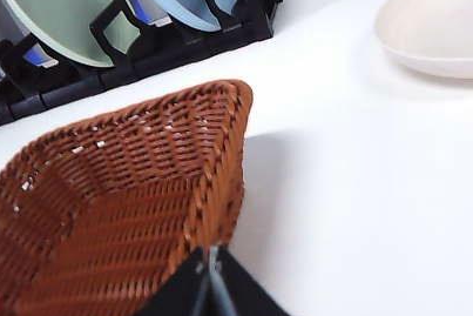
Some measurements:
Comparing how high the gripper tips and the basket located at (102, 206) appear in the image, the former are lower.
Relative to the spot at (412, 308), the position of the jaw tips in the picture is higher.
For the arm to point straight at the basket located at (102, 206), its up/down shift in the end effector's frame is 106 mm down.
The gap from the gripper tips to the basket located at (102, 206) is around 277 mm.
